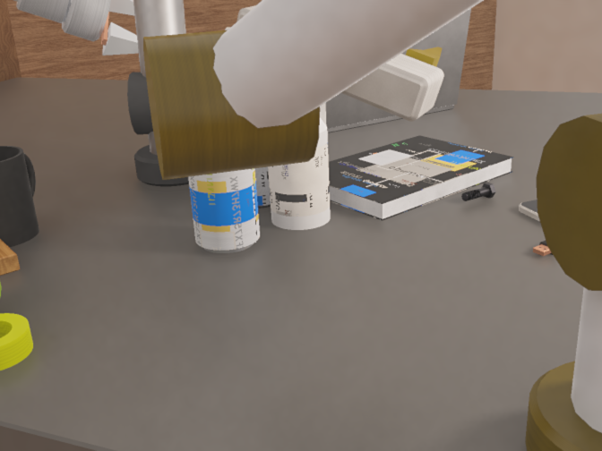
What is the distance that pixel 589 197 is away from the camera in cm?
32.1

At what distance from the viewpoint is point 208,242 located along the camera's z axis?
0.676 m

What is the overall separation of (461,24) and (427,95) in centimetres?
68.1

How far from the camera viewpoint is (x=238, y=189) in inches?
25.87

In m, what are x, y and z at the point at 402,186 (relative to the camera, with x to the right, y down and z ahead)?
(0.113, -0.043, 0.780)

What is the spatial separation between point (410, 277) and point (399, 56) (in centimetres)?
19.7

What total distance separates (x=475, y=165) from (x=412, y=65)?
35.9cm

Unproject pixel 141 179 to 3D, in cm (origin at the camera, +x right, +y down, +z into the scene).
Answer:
(-20.2, -5.9, 89.2)

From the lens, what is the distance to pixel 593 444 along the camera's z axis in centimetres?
35.6

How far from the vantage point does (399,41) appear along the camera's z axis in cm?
32.6

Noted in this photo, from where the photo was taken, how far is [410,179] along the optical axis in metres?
0.802

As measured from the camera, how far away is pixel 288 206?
721 mm

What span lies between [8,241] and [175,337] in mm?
281

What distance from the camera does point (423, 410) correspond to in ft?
1.454

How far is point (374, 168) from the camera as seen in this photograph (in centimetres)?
84.5

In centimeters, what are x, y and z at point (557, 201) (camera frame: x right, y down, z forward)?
(12.6, -1.2, 34.5)
